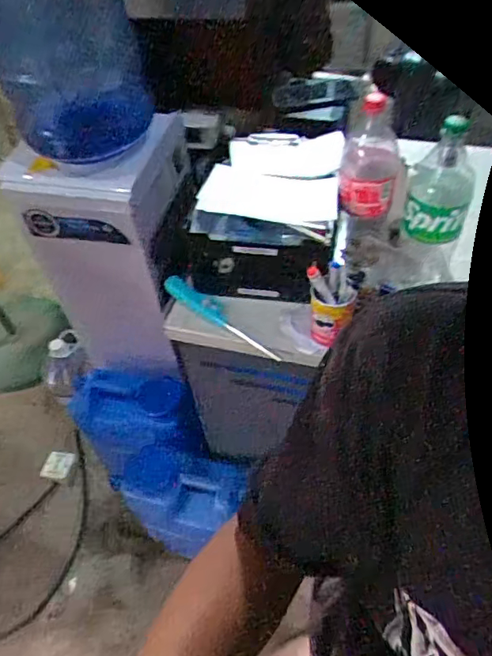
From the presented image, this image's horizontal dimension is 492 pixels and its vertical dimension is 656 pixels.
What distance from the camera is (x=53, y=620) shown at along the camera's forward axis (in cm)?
153.7

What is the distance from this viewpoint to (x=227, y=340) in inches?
35.99

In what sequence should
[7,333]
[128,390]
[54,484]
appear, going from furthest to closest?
[7,333] → [54,484] → [128,390]

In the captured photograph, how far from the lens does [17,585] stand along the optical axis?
1.622m

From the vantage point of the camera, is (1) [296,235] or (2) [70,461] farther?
(2) [70,461]

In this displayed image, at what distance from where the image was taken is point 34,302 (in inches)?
85.30

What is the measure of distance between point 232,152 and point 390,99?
11.60 inches

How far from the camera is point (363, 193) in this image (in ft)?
2.603

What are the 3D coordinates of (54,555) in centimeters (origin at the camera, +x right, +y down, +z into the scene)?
(-62.4, 74.0, 170.7)

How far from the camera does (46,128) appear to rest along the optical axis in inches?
39.56

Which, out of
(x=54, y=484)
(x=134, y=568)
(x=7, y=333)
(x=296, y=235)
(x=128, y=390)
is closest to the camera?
(x=296, y=235)

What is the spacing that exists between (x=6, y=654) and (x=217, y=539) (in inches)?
61.81

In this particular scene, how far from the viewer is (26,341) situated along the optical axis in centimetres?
218.5

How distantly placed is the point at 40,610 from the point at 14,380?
96.8 cm

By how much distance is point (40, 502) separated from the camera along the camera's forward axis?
180.0 centimetres

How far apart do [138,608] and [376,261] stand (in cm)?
124.8

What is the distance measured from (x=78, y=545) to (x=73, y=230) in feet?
3.406

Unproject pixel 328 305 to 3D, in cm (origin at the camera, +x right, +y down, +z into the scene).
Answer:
(12.5, -3.4, 79.5)

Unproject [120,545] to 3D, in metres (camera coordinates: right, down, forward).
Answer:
(-0.394, 0.685, 1.650)

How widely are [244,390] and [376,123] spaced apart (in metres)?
0.559

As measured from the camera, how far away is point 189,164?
3.901 feet

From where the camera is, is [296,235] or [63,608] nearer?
[296,235]

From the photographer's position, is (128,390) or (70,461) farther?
(70,461)
